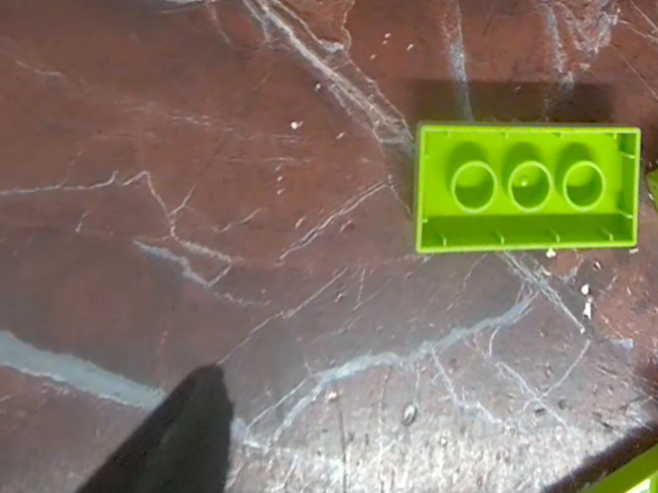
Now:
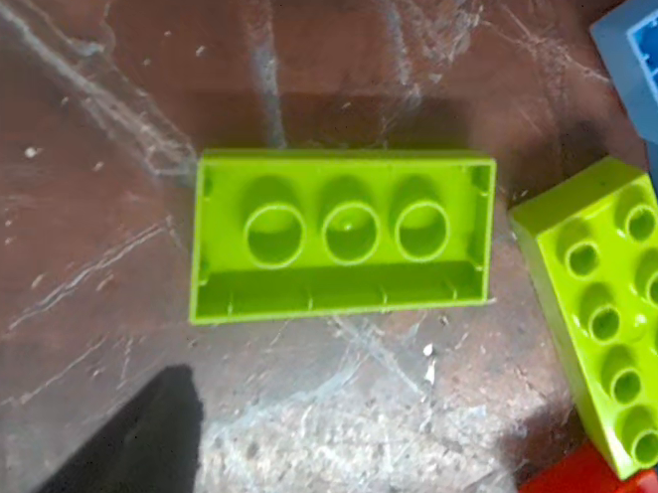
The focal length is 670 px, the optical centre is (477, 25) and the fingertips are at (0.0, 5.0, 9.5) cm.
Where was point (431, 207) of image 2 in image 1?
[590, 166]
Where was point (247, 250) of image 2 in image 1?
[455, 198]
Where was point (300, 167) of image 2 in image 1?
[489, 135]
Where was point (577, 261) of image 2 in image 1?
out of view
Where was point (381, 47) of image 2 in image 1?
[542, 42]
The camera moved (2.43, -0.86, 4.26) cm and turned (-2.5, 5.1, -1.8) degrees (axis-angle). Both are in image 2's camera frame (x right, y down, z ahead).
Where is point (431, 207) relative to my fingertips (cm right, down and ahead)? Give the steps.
Match in image 1: (590, 166)
Lens distortion: small
Corrected for the turn = (590, 166) rotated by (2.5, -5.1, 1.8) degrees = (525, 137)
Parallax in x = 525 - 431 = 94 px
Pixels from centre = 525 - 477 = 48 px
Depth = (focal length · move right - pixels from centre · move ahead) / parallax = (670 · 2.43 - 48 · 4.26) / 94 = (1628.1 - 204.48) / 94 = 1423.62 / 94 = 15.1 cm
Right of the camera ≈ -1.0 cm
Down from the camera ≈ 3.9 cm
Offset = (right, down, depth) - fingertips = (-1.0, 3.9, 15.1) - (0.0, 5.0, 9.5) = (-1.0, -1.1, 5.6) cm
Between the fingers? no
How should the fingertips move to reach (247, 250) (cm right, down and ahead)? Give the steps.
Match in image 1: (455, 198)
Lens distortion: small
Corrected for the turn = (455, 198) rotated by (2.5, -5.1, 1.8) degrees = (391, 167)
Parallax in x = 391 - 247 = 144 px
Pixels from centre = 391 - 477 = -86 px
Depth = (focal length · move right - pixels from centre · move ahead) / parallax = (670 · 2.43 - (-86) · 4.26) / 144 = (1628.1 - (-366.36)) / 144 = 1994.46 / 144 = 13.9 cm
Right of the camera ≈ -4.8 cm
Down from the camera ≈ 4.4 cm
Offset = (right, down, depth) - fingertips = (-4.8, 4.4, 13.9) - (0.0, 5.0, 9.5) = (-4.8, -0.6, 4.4) cm
Between the fingers? no
